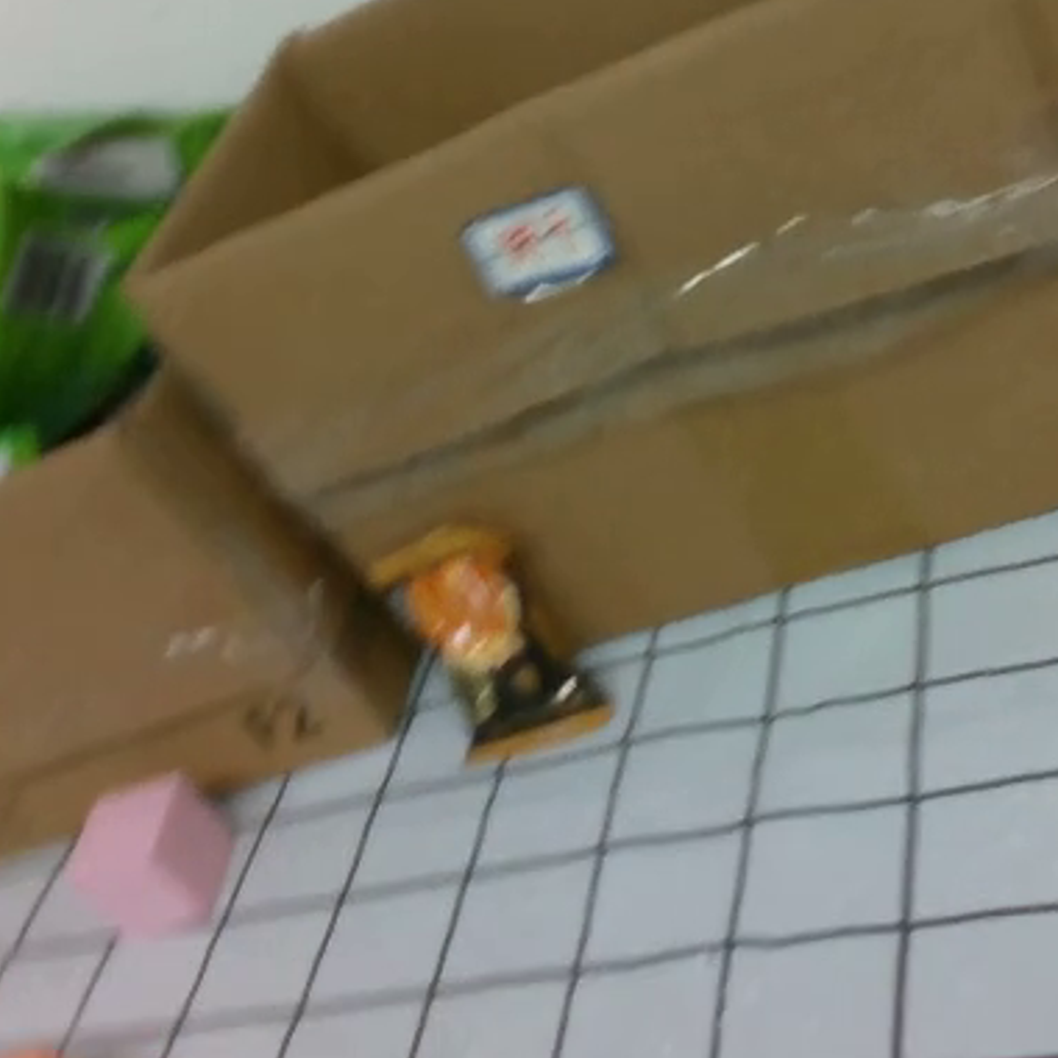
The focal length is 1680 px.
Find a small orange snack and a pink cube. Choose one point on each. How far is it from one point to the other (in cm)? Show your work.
Small orange snack: pixel (455, 586), depth ≈ 53.6 cm
Pink cube: pixel (151, 850), depth ≈ 54.6 cm
Difference across the image ≈ 13.0 cm
Depth difference = 54.6 - 53.6 = 1.0 cm
Straight-line distance = √(difference across the image² + depth difference²) = √(13.0² + 1.0²) = 13.0 cm
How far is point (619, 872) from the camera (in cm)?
48.1
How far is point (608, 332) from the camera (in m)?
0.465
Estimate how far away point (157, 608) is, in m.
0.541
